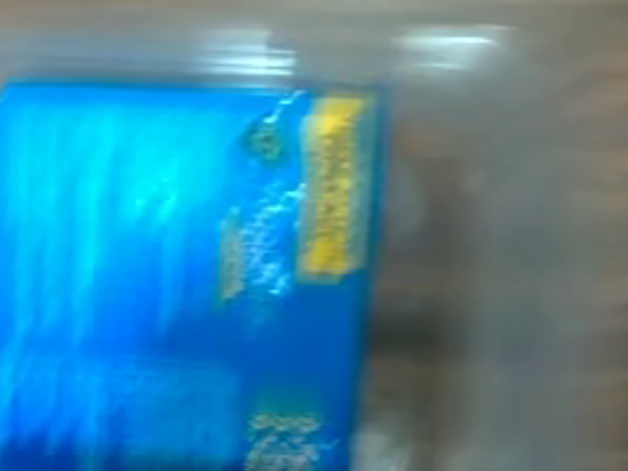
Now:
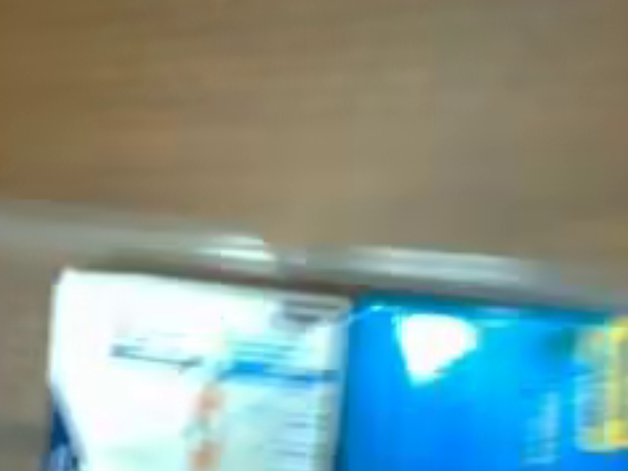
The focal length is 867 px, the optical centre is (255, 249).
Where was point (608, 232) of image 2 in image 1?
out of view
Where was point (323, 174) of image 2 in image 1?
out of view
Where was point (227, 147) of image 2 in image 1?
out of view
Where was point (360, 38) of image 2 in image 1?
out of view
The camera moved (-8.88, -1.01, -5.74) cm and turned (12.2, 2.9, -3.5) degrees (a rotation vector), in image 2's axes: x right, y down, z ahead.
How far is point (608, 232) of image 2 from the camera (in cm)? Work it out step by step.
Same point in image 1: out of view, so can't triangulate
Estimated depth ~ 26.5 cm
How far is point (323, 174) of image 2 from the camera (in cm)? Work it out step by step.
Same point in image 1: out of view, so can't triangulate
Estimated depth ~ 27.3 cm
